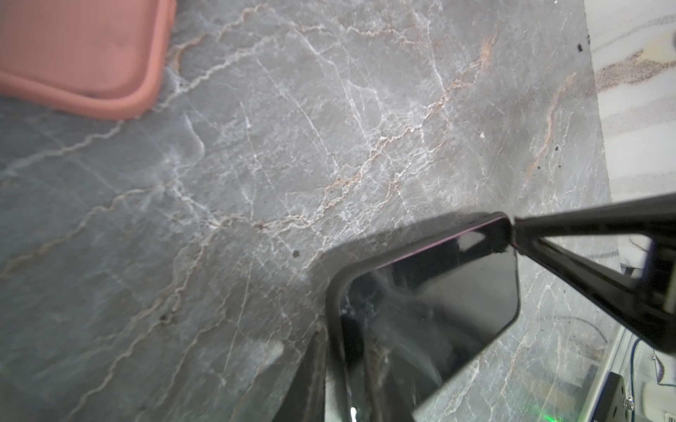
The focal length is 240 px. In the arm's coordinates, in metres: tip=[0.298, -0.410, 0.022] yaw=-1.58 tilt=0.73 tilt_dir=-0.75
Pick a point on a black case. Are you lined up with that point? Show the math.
Black case: at (331, 303)
Where the gripper would land if it went straight down: (338, 339)
Offset right in the image ≈ -0.001 m
Offset up in the image ≈ 0.014 m
Image right, in the arm's axes = (cos(yaw), sin(yaw)) = (cos(-1.58), sin(-1.58)) = (-0.009, -1.000)
Image up, in the arm's axes = (-sin(yaw), cos(yaw)) = (1.000, -0.009)
Move = offset right × image right + offset up × image up = -0.001 × (-0.009, -1.000) + 0.014 × (1.000, -0.009) = (0.014, 0.001) m
Target = tip + move = (0.298, -0.410) + (0.014, 0.001) = (0.312, -0.409) m
Distance to move = √(0.014² + 0.001²) = 0.014 m
Lined up (within 0.02 m)? 0.014 < 0.02, so yes
